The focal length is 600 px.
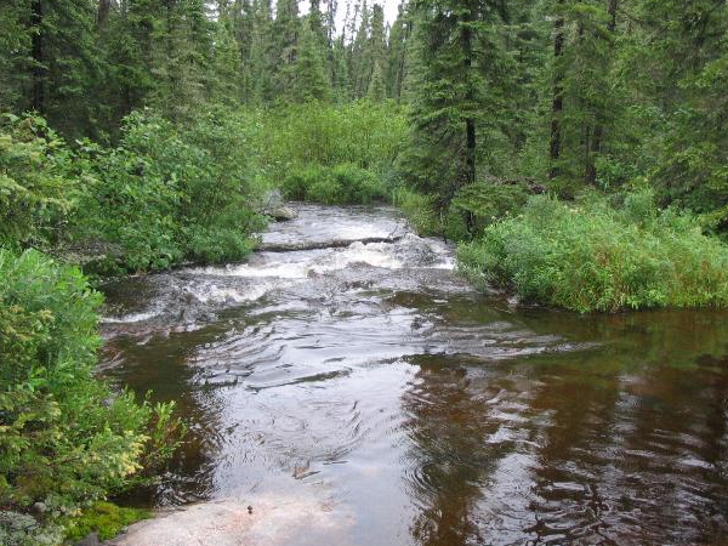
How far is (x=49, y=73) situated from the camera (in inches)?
703

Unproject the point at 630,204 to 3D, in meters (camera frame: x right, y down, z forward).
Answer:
(6.14, -1.58, 13.99)

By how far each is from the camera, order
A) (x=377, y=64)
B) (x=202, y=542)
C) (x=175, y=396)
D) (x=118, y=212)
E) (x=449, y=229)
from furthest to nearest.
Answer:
(x=377, y=64) > (x=449, y=229) > (x=118, y=212) > (x=175, y=396) > (x=202, y=542)

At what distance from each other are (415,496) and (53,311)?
319 centimetres

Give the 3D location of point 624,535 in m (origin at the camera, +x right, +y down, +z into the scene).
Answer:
(1.96, 1.98, 4.54)

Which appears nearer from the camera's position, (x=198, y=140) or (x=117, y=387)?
(x=117, y=387)

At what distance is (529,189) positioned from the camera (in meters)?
19.0

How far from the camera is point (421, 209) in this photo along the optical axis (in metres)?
19.2

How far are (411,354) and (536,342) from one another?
84.4 inches

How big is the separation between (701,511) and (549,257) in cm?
727

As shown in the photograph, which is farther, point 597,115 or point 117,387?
point 597,115

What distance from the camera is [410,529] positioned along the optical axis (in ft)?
15.0

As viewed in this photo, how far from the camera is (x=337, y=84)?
7090 cm

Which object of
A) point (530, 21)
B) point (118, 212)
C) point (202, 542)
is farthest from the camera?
point (530, 21)

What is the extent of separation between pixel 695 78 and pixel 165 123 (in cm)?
1205

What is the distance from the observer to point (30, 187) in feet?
11.2

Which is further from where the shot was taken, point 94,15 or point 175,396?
point 94,15

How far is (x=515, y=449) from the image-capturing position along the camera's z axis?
5.94 metres

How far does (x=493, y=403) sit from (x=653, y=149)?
12433 millimetres

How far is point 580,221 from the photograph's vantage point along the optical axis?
1316cm

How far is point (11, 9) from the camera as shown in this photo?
528 inches

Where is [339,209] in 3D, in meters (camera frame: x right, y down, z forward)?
(-1.07, -2.75, 26.11)

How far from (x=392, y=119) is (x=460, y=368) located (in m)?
25.9
